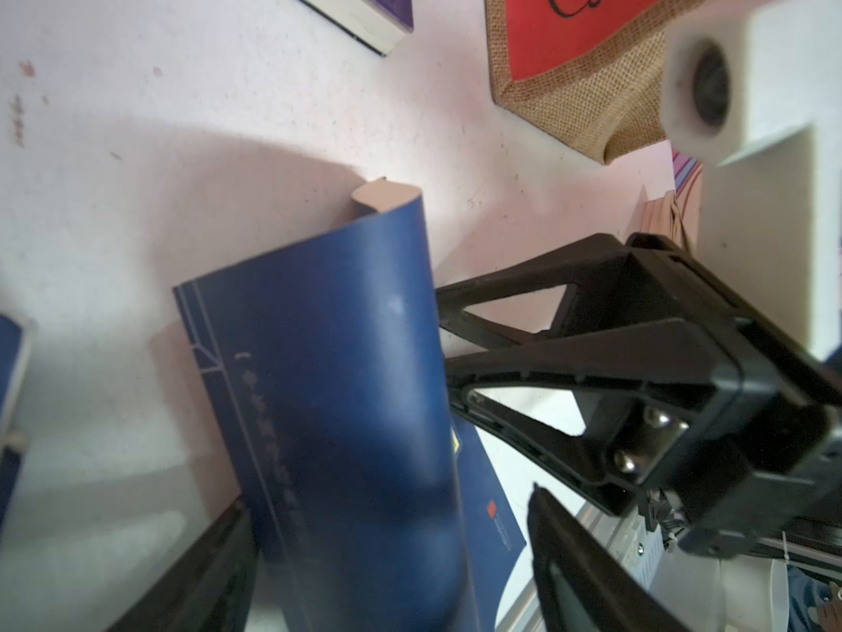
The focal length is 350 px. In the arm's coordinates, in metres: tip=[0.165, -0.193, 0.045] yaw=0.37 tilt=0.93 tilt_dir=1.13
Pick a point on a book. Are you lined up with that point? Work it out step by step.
Book: pixel (378, 22)
Where the gripper would land, going straight down: (392, 510)
Error right in the picture ≈ 0.006 m, after correcting for the viewing angle (in raw pixels, the point is left of the landing spot)
Error up in the picture ≈ 0.148 m
Picture right, in the arm's axes = (cos(yaw), sin(yaw)) = (cos(0.37), sin(0.37)) = (0.932, 0.362)
Picture up, in the arm's axes = (-sin(yaw), cos(yaw)) = (-0.362, 0.932)
Move = error right × picture right + error up × picture up = 0.006 × (0.932, 0.362) + 0.148 × (-0.362, 0.932) = (-0.048, 0.140) m
Target = tip + move = (0.165, -0.193) + (-0.048, 0.140) = (0.117, -0.053) m
Distance to move = √((-0.048)² + 0.140²) = 0.148 m
Lined up (within 0.02 m)? 0.148 ≥ 0.02, so no
